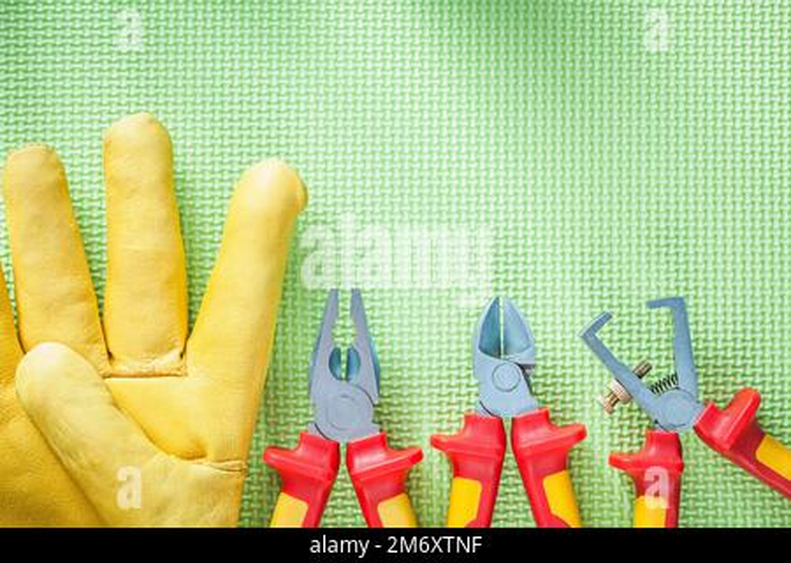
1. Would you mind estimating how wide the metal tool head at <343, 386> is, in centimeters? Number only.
2.5
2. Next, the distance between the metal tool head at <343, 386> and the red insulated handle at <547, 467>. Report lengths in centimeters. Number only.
7.8
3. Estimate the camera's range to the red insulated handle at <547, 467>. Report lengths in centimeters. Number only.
59.9
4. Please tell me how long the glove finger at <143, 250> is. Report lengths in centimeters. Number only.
9.1
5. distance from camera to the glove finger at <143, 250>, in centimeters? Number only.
60.1
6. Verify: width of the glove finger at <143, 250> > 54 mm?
Nope.
